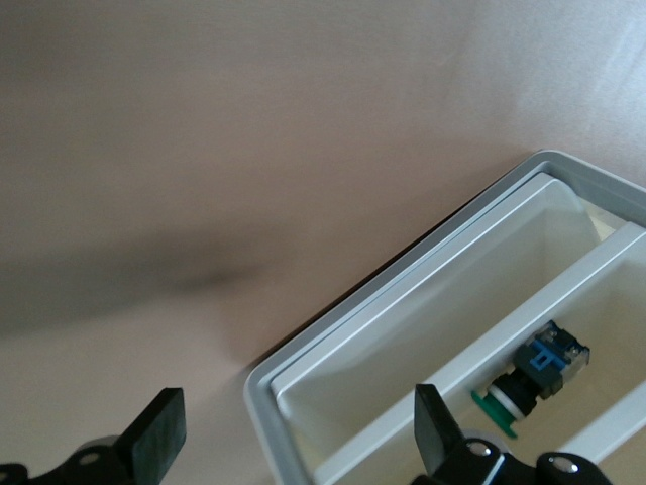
Check: the green-capped button at (517, 389) nearer than 60 centimetres to camera? Return JSON.
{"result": true}
Depth of the spot at pixel (110, 30) from the viewer? Report lengths in centimeters. A rough figure will do. Return JSON.
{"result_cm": 13}
What distance is there between the spot at pixel (295, 78) and the green-capped button at (517, 389)? Report lengths in centimeters. A rough figure will do. Return JSON.
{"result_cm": 24}
Which one's further back, the spot at pixel (448, 182) or the spot at pixel (58, 50)? Return JSON.
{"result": "spot at pixel (448, 182)"}
